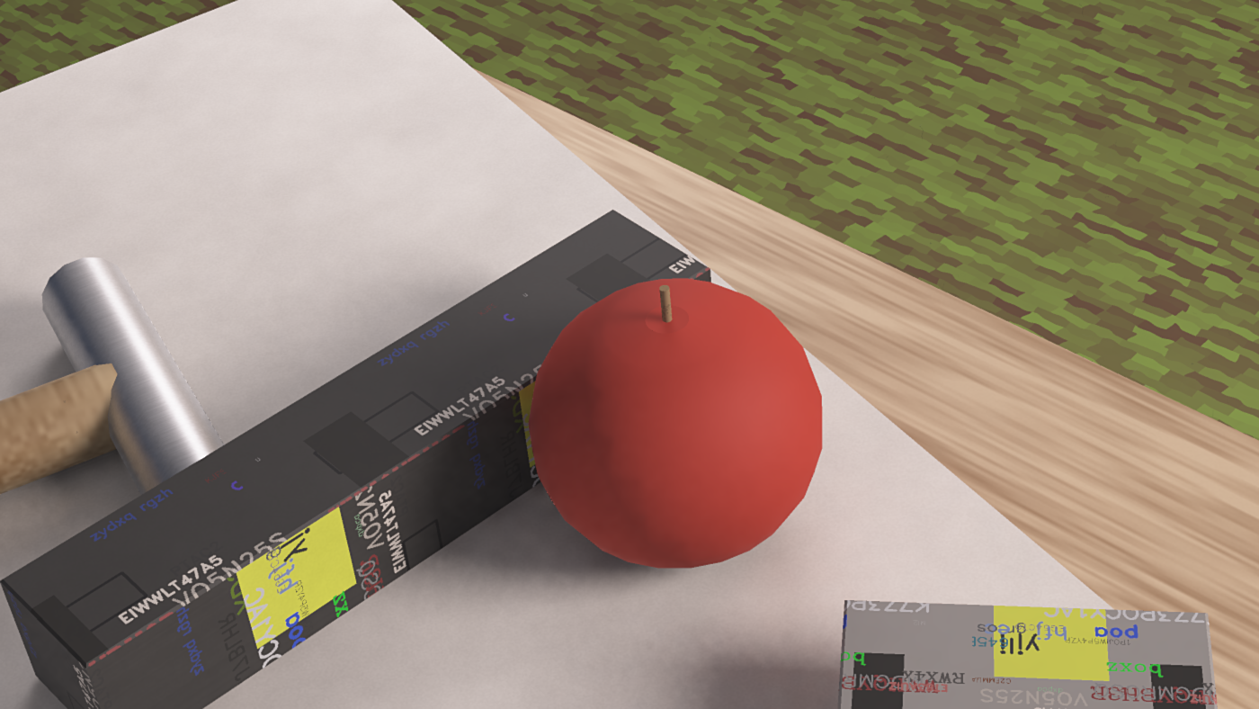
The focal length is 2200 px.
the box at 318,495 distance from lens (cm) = 56.8
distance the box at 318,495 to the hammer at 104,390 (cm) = 9.6
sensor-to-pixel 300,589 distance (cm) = 57.0
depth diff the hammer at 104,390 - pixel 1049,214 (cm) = -110.1
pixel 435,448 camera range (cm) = 58.1
